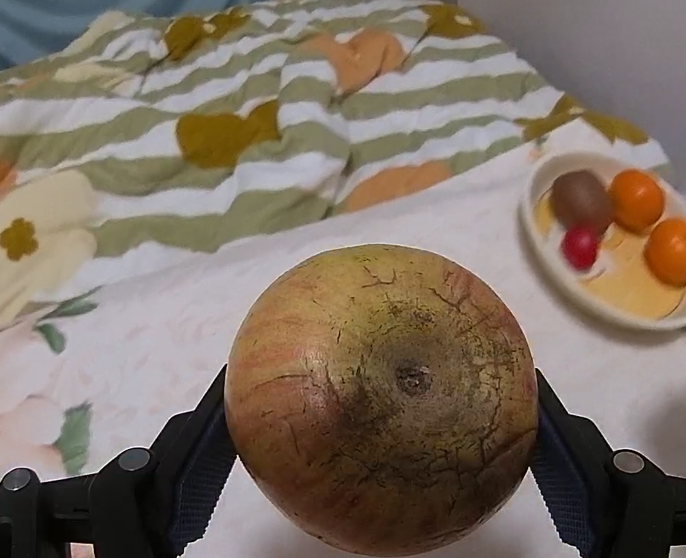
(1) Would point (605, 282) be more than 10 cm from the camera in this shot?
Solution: Yes.
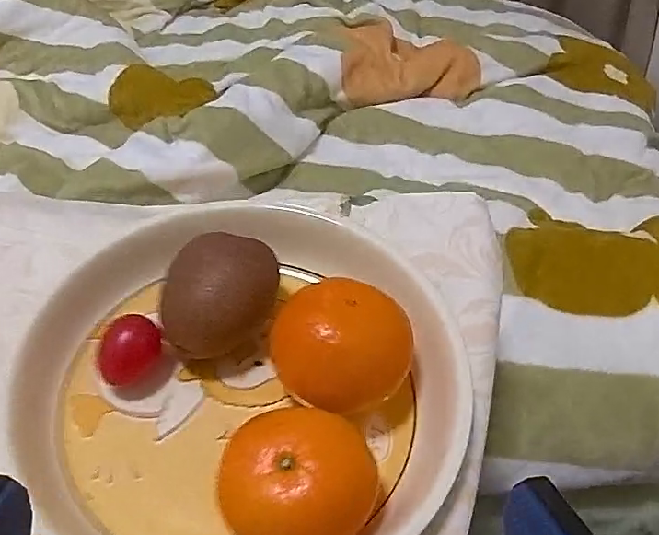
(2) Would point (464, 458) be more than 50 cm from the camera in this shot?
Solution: No.
